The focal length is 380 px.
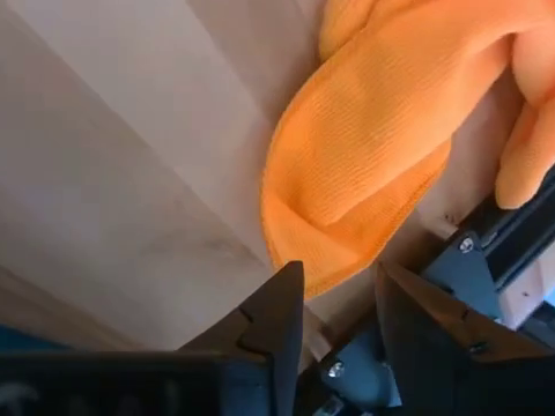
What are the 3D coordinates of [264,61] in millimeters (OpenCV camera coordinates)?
(-5, -58, 150)

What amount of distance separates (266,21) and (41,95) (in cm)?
8.2

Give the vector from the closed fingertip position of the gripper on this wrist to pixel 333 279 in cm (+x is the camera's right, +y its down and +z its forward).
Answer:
(0.7, 1.3, 5.9)

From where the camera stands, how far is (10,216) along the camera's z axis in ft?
0.451

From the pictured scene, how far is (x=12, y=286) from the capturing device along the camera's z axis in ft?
0.483

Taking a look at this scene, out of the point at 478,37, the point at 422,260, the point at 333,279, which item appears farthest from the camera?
the point at 422,260

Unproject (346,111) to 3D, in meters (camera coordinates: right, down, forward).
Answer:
(0.028, -0.039, 0.152)

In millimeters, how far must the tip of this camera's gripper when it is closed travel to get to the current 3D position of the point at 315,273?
56

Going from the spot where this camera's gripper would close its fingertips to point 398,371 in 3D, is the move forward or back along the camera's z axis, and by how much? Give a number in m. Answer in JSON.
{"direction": "back", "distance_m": 0.024}

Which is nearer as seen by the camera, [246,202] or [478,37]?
[478,37]

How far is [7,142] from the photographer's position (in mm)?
128

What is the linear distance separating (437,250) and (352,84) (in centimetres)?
12.2

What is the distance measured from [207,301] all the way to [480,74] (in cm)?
16.7

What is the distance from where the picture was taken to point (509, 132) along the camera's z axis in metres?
0.229

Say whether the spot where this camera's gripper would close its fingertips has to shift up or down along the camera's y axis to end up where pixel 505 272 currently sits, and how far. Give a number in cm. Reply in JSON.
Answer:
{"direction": "down", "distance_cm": 2.8}

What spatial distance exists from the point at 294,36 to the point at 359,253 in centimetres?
10.1

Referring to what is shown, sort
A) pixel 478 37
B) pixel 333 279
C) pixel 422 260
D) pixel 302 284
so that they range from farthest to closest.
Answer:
1. pixel 422 260
2. pixel 333 279
3. pixel 478 37
4. pixel 302 284

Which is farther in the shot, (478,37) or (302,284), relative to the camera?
(478,37)

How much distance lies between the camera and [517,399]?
0.043m

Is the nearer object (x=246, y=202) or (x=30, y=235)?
(x=30, y=235)

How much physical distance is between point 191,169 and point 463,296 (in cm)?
19.3

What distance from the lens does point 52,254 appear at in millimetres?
148

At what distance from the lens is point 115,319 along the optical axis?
0.171 meters

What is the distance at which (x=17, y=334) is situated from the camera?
15.4 centimetres

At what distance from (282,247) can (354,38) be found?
0.089 metres

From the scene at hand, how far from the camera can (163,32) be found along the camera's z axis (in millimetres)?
132

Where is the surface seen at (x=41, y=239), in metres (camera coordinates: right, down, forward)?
(-0.087, 0.012, 0.145)
